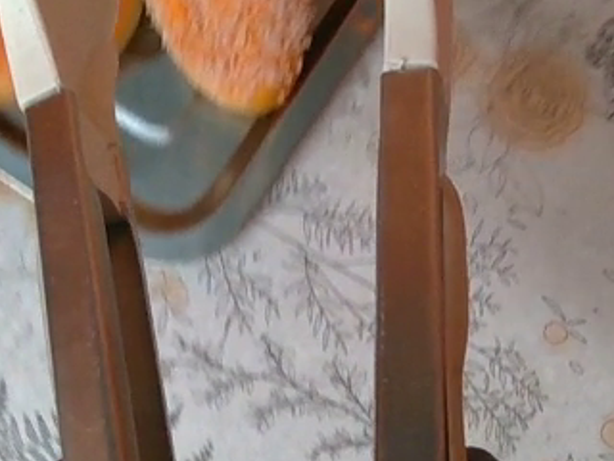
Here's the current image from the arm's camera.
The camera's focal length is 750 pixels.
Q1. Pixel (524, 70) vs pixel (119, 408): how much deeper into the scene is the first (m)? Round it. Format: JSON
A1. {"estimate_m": 0.21}

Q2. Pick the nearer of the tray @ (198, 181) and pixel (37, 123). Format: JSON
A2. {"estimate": "pixel (37, 123)"}

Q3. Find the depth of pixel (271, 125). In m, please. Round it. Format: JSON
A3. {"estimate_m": 0.28}

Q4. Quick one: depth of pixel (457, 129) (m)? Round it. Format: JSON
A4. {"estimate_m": 0.29}

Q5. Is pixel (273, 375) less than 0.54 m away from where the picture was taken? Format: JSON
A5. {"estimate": true}

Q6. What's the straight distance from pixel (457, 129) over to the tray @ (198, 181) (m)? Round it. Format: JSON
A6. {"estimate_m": 0.10}

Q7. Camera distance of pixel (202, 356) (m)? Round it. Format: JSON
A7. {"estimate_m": 0.27}

